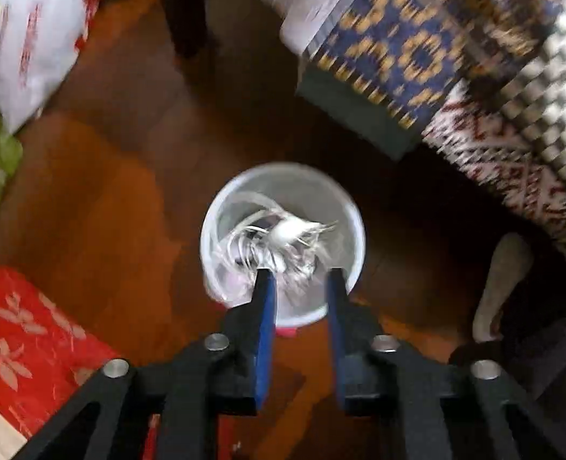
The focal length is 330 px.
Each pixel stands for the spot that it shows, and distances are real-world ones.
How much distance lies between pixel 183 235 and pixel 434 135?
424 millimetres

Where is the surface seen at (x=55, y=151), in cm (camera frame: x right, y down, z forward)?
(-45.5, -14.2, 53.0)

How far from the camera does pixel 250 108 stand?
1.892 ft

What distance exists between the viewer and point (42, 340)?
36.6 centimetres

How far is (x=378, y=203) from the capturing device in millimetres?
582

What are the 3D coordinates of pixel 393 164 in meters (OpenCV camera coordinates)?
(0.209, -0.121, 0.593)

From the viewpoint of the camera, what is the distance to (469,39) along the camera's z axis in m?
0.211

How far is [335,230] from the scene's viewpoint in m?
0.424

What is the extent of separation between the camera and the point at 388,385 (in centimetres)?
6.9

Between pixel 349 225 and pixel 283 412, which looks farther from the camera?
pixel 283 412

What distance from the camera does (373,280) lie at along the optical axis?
0.568 m

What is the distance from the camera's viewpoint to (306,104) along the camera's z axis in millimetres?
588

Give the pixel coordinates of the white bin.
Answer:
[282, 245]

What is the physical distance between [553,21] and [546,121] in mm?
89

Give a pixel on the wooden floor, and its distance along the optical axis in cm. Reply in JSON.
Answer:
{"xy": [113, 194], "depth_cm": 53.8}

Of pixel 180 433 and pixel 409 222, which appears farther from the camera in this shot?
pixel 409 222

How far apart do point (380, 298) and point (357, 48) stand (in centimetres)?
45.1

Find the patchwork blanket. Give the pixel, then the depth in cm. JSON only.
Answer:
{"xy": [490, 64], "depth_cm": 21.2}

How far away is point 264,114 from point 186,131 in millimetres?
147

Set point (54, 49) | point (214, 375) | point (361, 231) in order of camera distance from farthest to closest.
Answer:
point (54, 49) > point (361, 231) > point (214, 375)
